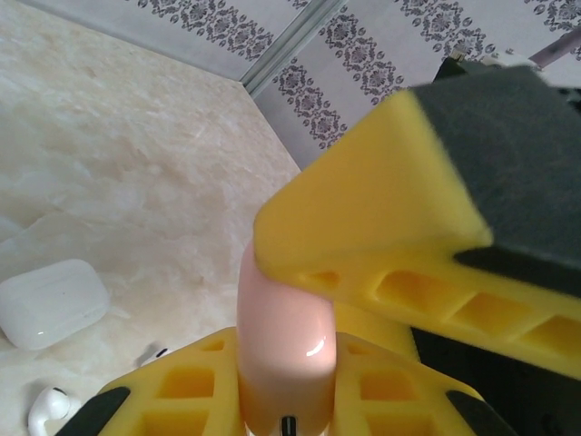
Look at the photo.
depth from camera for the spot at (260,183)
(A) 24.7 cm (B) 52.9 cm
(B) 52.9 cm
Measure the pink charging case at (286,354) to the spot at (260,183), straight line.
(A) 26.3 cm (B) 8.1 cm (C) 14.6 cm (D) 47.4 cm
(D) 47.4 cm
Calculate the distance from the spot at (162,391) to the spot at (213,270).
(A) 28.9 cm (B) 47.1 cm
(A) 28.9 cm
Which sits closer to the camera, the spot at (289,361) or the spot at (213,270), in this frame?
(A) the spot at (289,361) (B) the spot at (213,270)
(A) the spot at (289,361)
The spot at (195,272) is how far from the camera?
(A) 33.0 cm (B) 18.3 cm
(A) 33.0 cm
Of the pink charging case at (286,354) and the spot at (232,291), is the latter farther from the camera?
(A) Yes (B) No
(A) Yes
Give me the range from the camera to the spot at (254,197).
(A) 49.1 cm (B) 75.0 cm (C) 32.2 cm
(A) 49.1 cm
